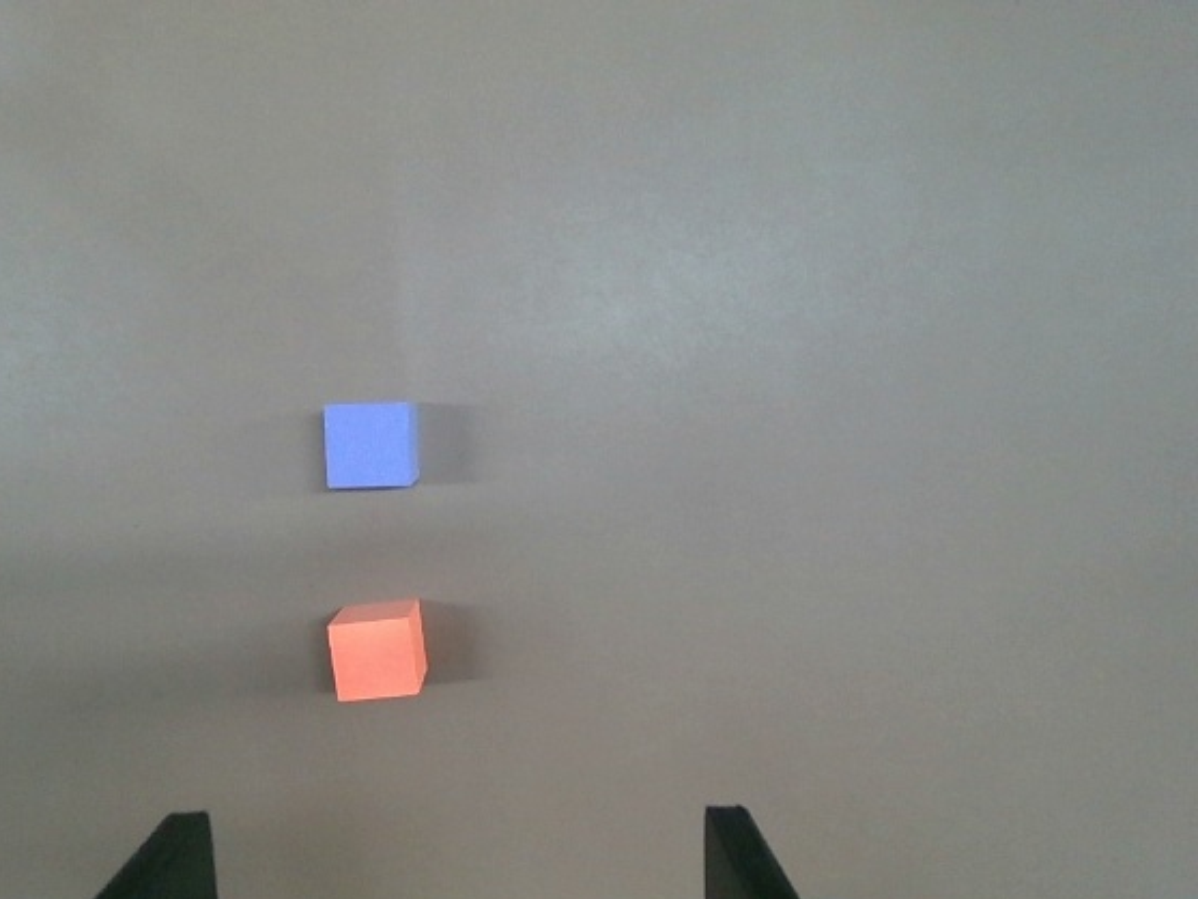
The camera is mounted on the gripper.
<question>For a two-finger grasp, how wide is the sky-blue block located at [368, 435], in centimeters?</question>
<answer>6.5 cm.</answer>
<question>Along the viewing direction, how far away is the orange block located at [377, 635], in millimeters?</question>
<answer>625 mm.</answer>
